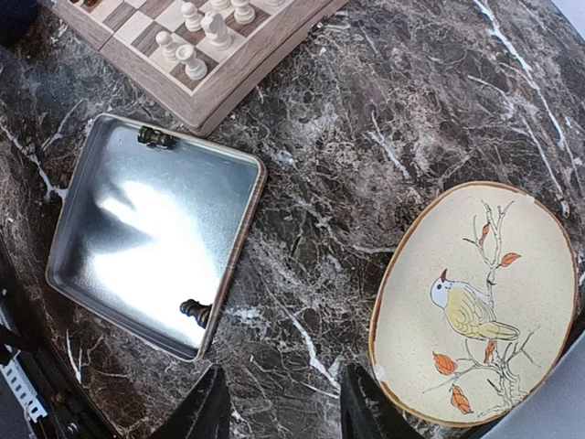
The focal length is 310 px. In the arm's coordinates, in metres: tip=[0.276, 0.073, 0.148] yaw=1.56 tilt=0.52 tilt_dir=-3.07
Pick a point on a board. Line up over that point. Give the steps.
Board: at (122, 27)
Spot straight below the gripper: (294, 301)
Offset right in the picture ~ -0.157 m
Offset up in the picture ~ 0.242 m
Picture right, in the arm's axes = (cos(yaw), sin(yaw)) = (cos(1.56), sin(1.56)) = (0.011, 1.000)
Picture up, in the arm's axes = (-sin(yaw), cos(yaw)) = (-1.000, 0.011)
Move = offset right * picture right + offset up * picture up = -0.157 * (0.011, 1.000) + 0.242 * (-1.000, 0.011) = (-0.244, -0.154) m
Target = tip + move = (0.276, 0.073) + (-0.244, -0.154) = (0.032, -0.081) m
Distance to move = sqrt((-0.244)**2 + (-0.154)**2) = 0.289 m
Lined up to begin with (within 0.02 m)? 0.289 >= 0.02, so no
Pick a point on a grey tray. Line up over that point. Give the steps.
Grey tray: at (155, 219)
Spot straight below the gripper: (294, 301)
Offset right in the picture ~ -0.113 m
Offset up in the picture ~ 0.064 m
Picture right, in the arm's axes = (cos(yaw), sin(yaw)) = (cos(1.56), sin(1.56)) = (0.011, 1.000)
Picture up, in the arm's axes = (-sin(yaw), cos(yaw)) = (-1.000, 0.011)
Move = offset right * picture right + offset up * picture up = -0.113 * (0.011, 1.000) + 0.064 * (-1.000, 0.011) = (-0.065, -0.112) m
Target = tip + move = (0.276, 0.073) + (-0.065, -0.112) = (0.211, -0.039) m
Distance to move = sqrt((-0.065)**2 + (-0.112)**2) = 0.129 m
Lined up to begin with (within 0.02 m)? 0.129 >= 0.02, so no
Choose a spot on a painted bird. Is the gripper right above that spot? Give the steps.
Painted bird: at (468, 308)
Spot straight below the gripper: (294, 301)
Offset right in the picture ~ 0.138 m
Offset up in the picture ~ -0.011 m
Picture right, in the arm's axes = (cos(yaw), sin(yaw)) = (cos(1.56), sin(1.56)) = (0.011, 1.000)
Picture up, in the arm's axes = (-sin(yaw), cos(yaw)) = (-1.000, 0.011)
Move = offset right * picture right + offset up * picture up = 0.138 * (0.011, 1.000) + (-0.011) * (-1.000, 0.011) = (0.013, 0.138) m
Target = tip + move = (0.276, 0.073) + (0.013, 0.138) = (0.289, 0.211) m
Distance to move = sqrt(0.013**2 + 0.138**2) = 0.139 m
Lined up (within 0.02 m)? 0.139 >= 0.02, so no
